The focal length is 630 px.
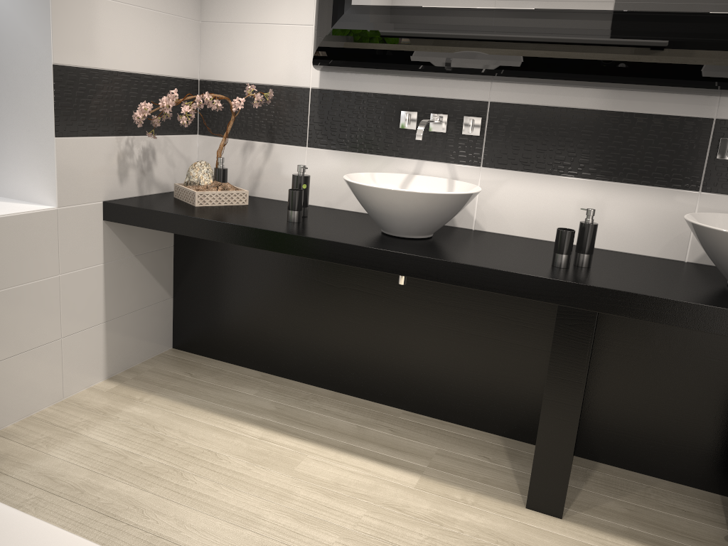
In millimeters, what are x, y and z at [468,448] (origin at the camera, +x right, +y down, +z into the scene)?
(434, 814, 2610)

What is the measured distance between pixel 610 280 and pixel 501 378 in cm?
77

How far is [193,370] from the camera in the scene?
3.13m

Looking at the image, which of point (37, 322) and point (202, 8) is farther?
point (202, 8)

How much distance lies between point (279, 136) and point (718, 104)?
1.90m

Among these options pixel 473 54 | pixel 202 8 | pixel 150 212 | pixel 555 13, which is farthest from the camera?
pixel 202 8

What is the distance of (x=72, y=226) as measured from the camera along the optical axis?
2.62 m

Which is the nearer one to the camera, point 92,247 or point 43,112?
point 43,112

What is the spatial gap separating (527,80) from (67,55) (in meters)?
1.81

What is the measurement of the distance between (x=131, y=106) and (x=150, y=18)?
413mm

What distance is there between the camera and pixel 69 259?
8.65ft

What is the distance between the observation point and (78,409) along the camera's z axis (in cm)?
266

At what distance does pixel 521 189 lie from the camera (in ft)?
8.83

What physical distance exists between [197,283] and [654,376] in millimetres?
2151

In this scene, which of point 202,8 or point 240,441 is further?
point 202,8

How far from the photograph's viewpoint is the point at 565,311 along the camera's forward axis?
2064mm

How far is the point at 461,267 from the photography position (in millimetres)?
2170

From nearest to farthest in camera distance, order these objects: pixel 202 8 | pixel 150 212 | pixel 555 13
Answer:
1. pixel 555 13
2. pixel 150 212
3. pixel 202 8

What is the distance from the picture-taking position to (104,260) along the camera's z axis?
2.82m

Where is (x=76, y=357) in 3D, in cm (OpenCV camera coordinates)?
(-126, 46, 276)

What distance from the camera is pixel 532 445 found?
8.79ft

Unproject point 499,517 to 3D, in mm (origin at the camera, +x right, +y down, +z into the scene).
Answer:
(469, 918, 2183)

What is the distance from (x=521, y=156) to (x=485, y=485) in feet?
4.37
